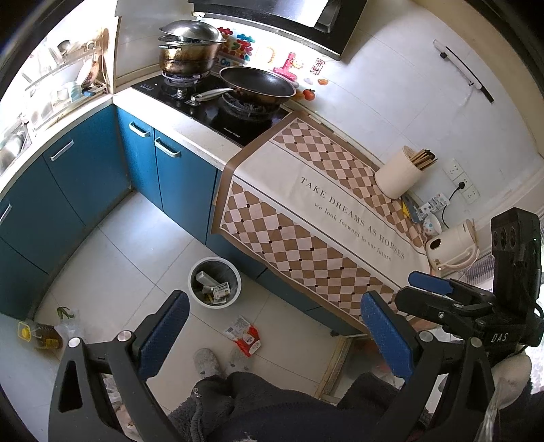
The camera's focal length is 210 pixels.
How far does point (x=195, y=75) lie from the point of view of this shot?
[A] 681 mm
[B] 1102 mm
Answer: A
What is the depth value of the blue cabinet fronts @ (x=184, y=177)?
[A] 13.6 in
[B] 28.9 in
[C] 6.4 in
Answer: B
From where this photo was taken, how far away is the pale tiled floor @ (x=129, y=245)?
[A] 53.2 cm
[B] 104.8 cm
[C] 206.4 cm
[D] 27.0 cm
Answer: B
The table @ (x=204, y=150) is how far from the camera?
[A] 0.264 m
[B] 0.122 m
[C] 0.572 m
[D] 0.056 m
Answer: C
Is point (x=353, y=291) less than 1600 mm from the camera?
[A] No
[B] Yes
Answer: B
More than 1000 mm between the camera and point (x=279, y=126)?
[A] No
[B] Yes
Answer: A
